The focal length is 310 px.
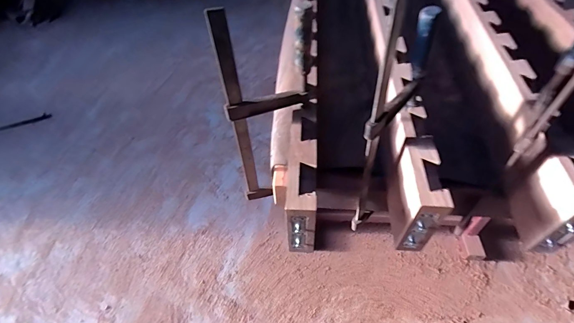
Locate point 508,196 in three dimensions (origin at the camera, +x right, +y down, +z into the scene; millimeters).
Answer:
(442, 69, 625)

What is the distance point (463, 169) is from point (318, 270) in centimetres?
83.1

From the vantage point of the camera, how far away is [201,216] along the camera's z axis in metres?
1.53

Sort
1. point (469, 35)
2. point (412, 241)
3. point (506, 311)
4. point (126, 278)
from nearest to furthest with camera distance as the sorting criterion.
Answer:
point (412, 241)
point (469, 35)
point (506, 311)
point (126, 278)

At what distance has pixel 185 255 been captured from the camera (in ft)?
4.57

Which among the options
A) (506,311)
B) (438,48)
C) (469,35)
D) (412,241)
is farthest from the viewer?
(506,311)

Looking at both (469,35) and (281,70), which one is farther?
(281,70)

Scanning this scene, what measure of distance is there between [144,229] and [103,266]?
22.5 cm

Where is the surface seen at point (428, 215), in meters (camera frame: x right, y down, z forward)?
(0.223, 0.086, 0.493)

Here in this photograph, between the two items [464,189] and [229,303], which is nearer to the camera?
[464,189]

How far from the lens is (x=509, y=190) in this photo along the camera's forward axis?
0.62 meters

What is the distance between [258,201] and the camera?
1524mm

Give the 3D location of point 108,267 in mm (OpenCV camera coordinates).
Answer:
(-794, 472, 1345)

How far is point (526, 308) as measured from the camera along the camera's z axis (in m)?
1.18

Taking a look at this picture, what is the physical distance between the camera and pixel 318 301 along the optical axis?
1.25 meters

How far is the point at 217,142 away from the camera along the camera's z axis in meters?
1.85

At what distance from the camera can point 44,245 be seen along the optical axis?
4.695 feet

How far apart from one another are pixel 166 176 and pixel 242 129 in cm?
121.4

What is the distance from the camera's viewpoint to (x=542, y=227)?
0.53 metres

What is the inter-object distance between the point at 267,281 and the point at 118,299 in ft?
2.06

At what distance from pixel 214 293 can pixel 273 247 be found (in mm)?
314

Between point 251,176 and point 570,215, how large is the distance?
1.935 feet

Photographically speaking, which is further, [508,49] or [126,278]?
[126,278]
